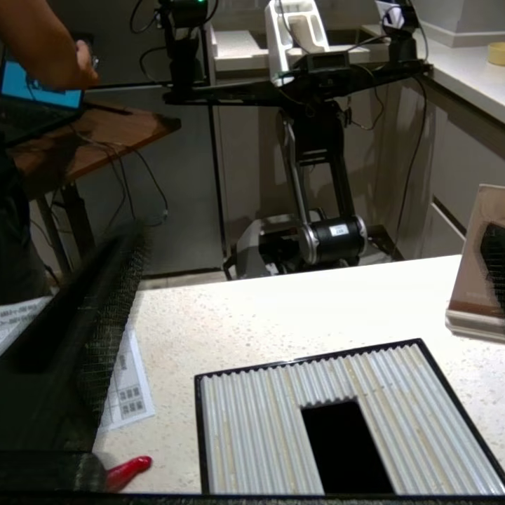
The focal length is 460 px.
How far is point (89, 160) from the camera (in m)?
1.00
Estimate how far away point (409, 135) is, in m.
1.60
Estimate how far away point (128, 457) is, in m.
0.36
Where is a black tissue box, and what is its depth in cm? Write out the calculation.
Pixel: (347, 421)
Opposite edges: (197, 417), (468, 417)
Span in the image = 468 − 197 = 271 px
Real span ≈ 13.2 cm
Depth = focal length × real span / span in the image = 460 × 13.2 / 271 = 22.4 cm
